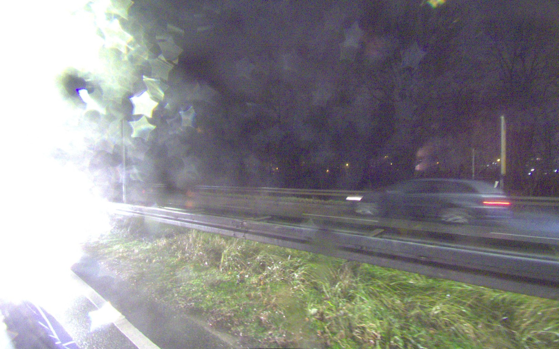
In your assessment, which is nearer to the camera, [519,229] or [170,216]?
[170,216]

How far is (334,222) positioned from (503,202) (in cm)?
469

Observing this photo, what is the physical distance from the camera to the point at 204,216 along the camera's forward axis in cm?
621

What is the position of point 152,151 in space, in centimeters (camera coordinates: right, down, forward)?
(-1444, -257, 3428)

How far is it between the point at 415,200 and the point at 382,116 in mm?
18596

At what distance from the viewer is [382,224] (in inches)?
338

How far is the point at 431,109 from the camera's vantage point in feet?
65.2

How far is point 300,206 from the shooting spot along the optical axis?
1603 centimetres

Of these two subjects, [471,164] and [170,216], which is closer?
[170,216]

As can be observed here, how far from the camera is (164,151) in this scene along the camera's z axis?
112 ft

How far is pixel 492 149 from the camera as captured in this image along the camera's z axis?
11.5 m

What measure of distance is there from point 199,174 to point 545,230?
3069 cm

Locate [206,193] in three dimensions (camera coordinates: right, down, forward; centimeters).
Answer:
(-568, 160, 2401)

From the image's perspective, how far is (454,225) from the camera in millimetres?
8830

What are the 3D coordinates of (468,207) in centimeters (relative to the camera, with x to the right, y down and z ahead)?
(577, 98, 869)

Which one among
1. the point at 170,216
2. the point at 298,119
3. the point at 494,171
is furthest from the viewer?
the point at 298,119

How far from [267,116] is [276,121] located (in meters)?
1.83

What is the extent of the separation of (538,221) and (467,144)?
7724mm

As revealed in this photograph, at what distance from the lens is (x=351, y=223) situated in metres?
8.81

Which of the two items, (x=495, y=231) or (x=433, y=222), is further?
(x=433, y=222)

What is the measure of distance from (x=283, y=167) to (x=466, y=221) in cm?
3535

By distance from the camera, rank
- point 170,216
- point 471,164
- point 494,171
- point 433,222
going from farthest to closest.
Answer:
point 494,171, point 471,164, point 433,222, point 170,216

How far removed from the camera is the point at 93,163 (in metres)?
49.8
